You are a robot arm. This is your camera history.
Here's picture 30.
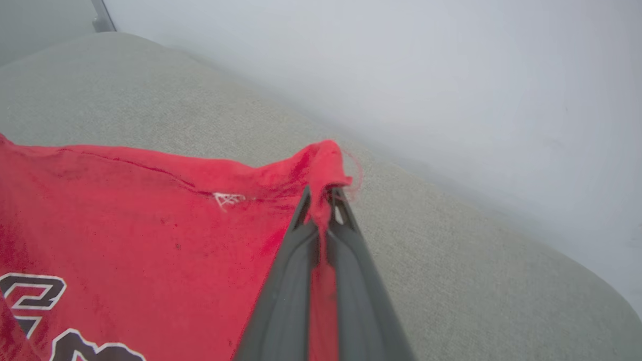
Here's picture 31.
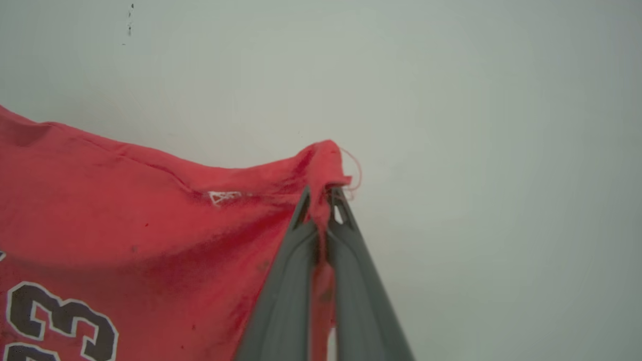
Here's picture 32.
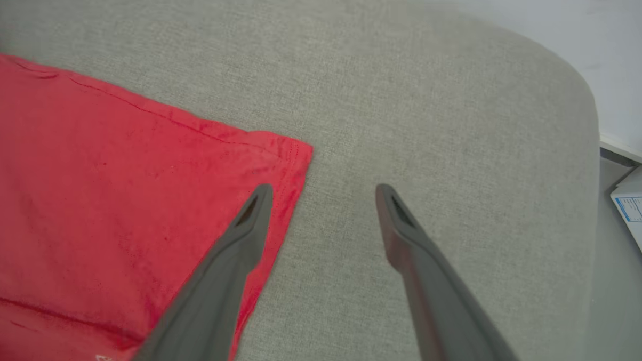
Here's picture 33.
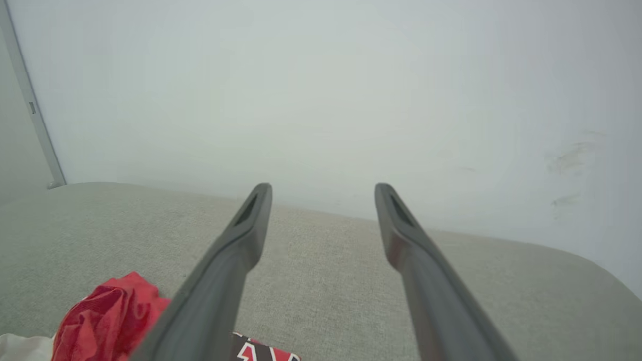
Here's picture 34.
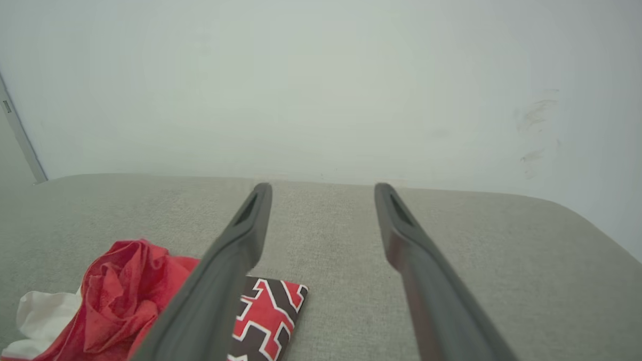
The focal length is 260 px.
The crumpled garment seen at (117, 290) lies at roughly 21 centimeters from the camera.
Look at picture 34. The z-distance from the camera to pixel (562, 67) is 50 centimeters.
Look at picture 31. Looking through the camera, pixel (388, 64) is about 32 centimeters away.
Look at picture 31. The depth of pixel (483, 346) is 33 centimeters.
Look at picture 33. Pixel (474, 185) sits 56 centimeters from the camera.
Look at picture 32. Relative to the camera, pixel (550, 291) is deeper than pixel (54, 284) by 5 centimeters.
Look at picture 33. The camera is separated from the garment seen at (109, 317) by 21 centimeters.
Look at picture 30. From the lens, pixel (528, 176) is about 44 centimeters away.
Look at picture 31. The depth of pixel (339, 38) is 32 centimeters.
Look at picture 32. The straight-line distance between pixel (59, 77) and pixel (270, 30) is 17 centimeters.
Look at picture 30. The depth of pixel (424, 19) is 37 centimeters.
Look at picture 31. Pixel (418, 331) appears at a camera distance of 34 centimeters.
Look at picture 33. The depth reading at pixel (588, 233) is 53 centimeters.
